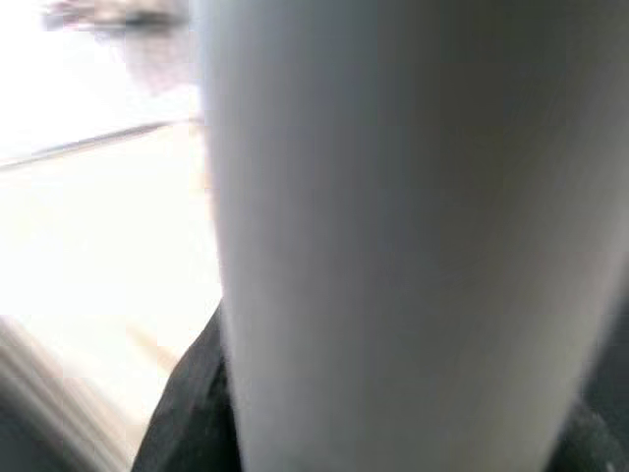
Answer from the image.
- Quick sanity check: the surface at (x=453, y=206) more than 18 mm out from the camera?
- Yes
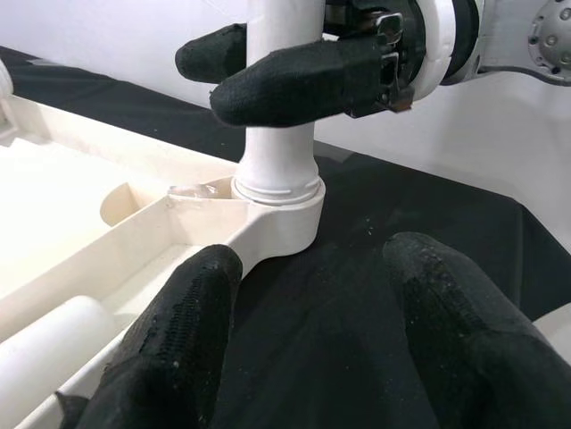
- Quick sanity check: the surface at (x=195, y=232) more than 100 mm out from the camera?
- Yes
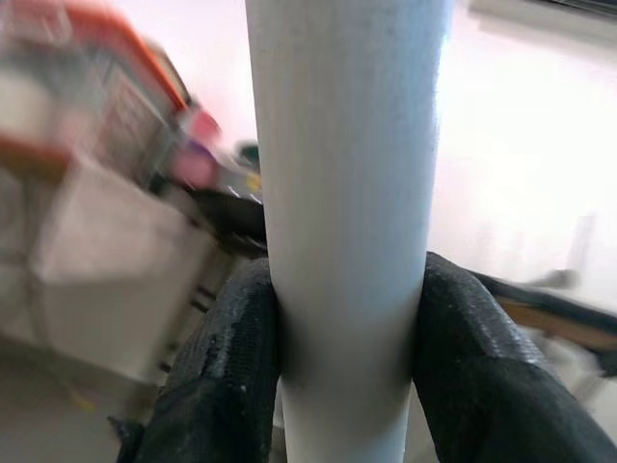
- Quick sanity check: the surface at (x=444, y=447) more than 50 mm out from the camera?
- Yes
